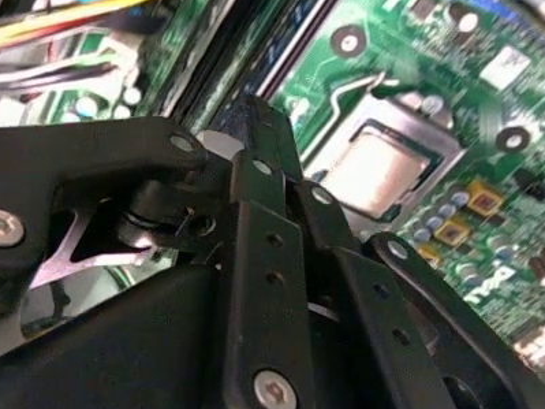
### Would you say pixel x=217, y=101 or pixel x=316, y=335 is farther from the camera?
Pixel x=217, y=101.

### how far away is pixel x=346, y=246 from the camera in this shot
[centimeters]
12.0 cm.

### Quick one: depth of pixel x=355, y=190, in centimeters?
21.7 cm.

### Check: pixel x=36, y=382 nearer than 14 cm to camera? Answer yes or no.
Yes.

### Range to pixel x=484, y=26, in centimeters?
18.4 cm.

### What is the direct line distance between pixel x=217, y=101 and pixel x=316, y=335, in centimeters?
12.1 cm.

